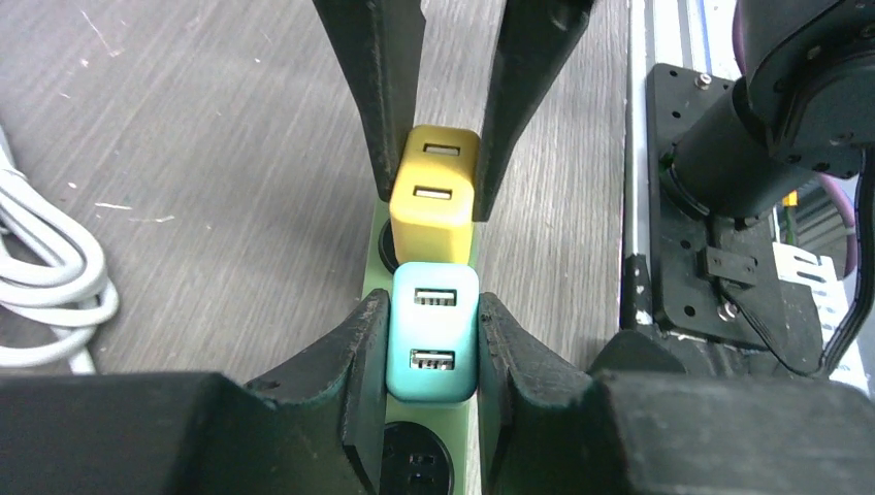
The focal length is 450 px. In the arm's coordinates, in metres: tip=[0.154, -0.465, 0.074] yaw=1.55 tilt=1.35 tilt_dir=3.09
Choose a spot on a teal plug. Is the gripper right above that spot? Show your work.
Teal plug: at (435, 288)
Where the gripper would land: (430, 303)
Gap right in the picture ~ -0.001 m
Gap up in the picture ~ -0.003 m
Picture right, in the arm's axes = (cos(yaw), sin(yaw)) = (cos(1.55), sin(1.55)) = (0.021, 1.000)
Picture up, in the arm's axes = (-sin(yaw), cos(yaw)) = (-1.000, 0.021)
Move = gap right * picture right + gap up * picture up = -0.001 * (0.021, 1.000) + (-0.003) * (-1.000, 0.021) = (0.003, -0.001) m
Goal = tip + move = (0.154, -0.465) + (0.003, -0.001) = (0.157, -0.466) m
Length of the move = sqrt(0.003**2 + (-0.001)**2) = 0.003 m
Lined up (within 0.02 m)? 0.003 < 0.02, so yes
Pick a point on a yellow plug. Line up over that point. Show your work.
Yellow plug: at (432, 193)
Where the gripper would land: (430, 303)
Gap right in the picture ~ -0.003 m
Gap up in the picture ~ 0.027 m
Picture right, in the arm's axes = (cos(yaw), sin(yaw)) = (cos(1.55), sin(1.55)) = (0.021, 1.000)
Picture up, in the arm's axes = (-sin(yaw), cos(yaw)) = (-1.000, 0.021)
Move = gap right * picture right + gap up * picture up = -0.003 * (0.021, 1.000) + 0.027 * (-1.000, 0.021) = (-0.027, -0.002) m
Goal = tip + move = (0.154, -0.465) + (-0.027, -0.002) = (0.127, -0.467) m
Length of the move = sqrt((-0.027)**2 + (-0.002)**2) = 0.027 m
Lined up before the move (within 0.02 m)? 0.027 >= 0.02, so no
